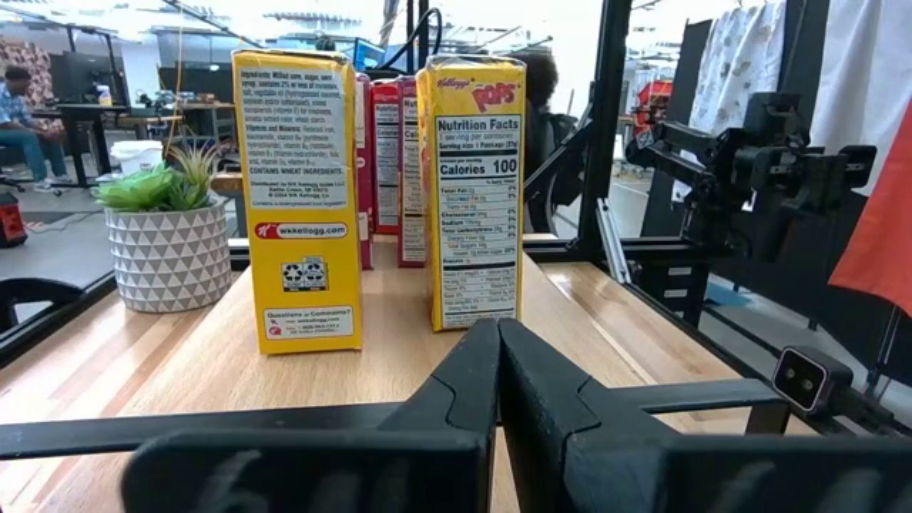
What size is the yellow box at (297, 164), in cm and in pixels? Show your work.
True size ~ 12.1 cm
Opposite edges: (292, 53), (307, 349)
Size in the image = sqrt((307 - 292)**2 + (349 - 53)**2) = 296 px
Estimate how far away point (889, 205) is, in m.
2.077
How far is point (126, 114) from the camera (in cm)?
484.1
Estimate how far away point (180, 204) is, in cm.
56.7
